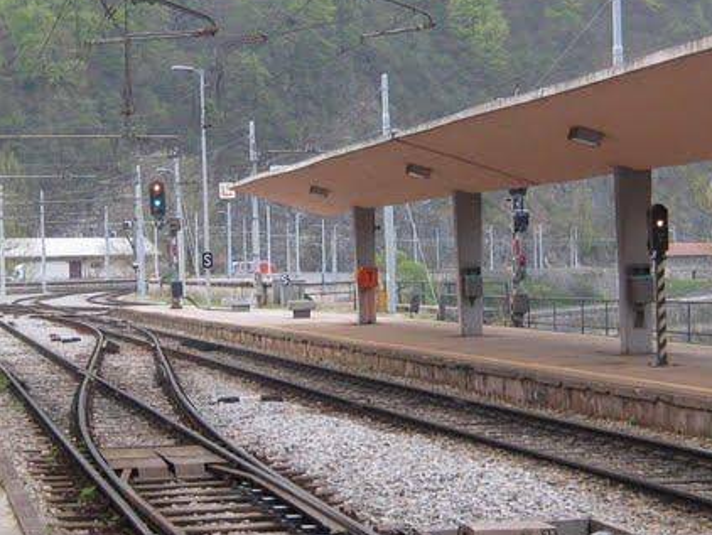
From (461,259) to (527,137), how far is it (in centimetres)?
741

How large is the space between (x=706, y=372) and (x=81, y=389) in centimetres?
840

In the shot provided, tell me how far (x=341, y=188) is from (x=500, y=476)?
74.4ft

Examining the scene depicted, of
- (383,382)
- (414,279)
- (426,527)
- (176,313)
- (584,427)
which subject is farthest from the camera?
(414,279)

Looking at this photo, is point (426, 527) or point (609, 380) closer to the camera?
point (426, 527)

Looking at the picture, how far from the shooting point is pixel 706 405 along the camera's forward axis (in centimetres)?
1682

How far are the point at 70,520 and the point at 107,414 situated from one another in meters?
8.23

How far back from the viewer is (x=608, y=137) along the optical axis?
21.9 metres

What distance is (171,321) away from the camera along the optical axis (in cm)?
4546

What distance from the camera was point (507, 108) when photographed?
868 inches

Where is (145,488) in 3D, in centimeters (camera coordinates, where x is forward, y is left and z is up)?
(1325, 178, -187)

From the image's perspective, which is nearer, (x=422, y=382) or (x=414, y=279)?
(x=422, y=382)

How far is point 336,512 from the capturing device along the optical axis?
11136 mm

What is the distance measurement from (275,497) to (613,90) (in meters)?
8.70

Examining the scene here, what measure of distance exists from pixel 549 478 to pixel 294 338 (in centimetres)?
1933

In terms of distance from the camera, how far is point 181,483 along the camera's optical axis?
533 inches

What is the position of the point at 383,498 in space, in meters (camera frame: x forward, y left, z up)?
(12.55, -0.23, -1.86)

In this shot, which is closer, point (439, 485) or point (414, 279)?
point (439, 485)

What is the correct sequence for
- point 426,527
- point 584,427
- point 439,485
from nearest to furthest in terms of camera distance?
point 426,527
point 439,485
point 584,427

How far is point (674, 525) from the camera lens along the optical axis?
1114 centimetres

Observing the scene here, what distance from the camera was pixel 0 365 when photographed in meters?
28.1

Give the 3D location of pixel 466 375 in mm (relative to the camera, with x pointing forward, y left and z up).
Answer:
(24046, -1713, -1671)

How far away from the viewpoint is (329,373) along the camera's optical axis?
2685 centimetres
